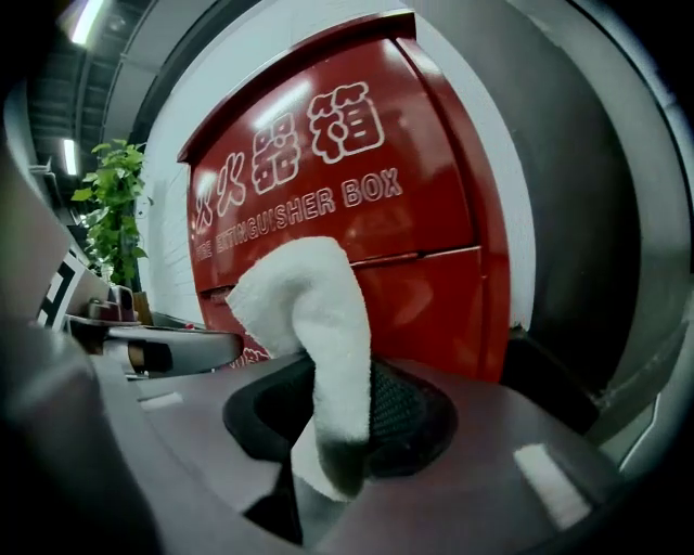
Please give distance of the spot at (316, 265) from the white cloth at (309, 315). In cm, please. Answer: 2.2 cm
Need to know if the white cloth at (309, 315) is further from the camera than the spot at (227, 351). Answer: No
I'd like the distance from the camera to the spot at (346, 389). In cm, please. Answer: 6.0 cm
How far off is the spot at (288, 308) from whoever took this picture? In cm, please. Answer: 7.1 cm
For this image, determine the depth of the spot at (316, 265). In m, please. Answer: 0.067 m
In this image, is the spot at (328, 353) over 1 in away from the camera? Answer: Yes
